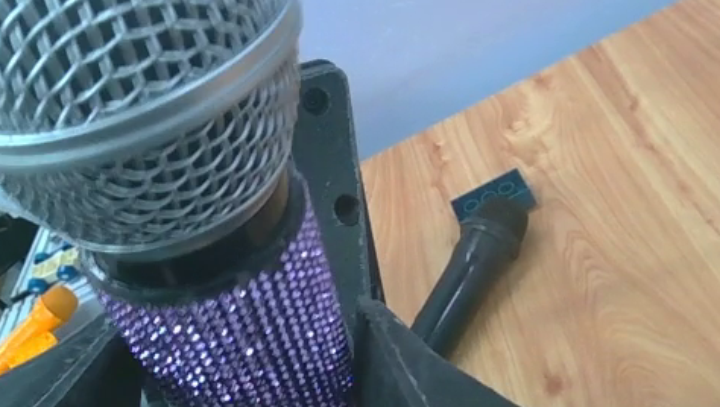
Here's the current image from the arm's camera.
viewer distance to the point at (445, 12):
689 mm
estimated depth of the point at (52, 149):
74 mm
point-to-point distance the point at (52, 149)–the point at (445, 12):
654 mm
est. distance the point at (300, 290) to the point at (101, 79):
49 mm
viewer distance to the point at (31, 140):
74 mm
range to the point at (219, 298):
99 mm
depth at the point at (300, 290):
107 mm
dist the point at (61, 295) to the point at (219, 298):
821 mm
